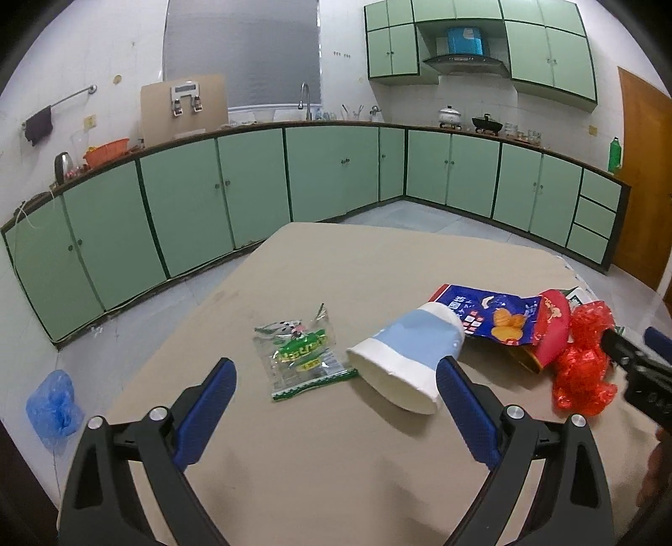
The depth of the surface at (344, 182) is 6 feet.
Relative to the camera, the surface at (282, 125) sits at a depth of 4 feet.
Between the surface at (223, 104) and the surface at (357, 66), the one lying at greater depth is the surface at (357, 66).
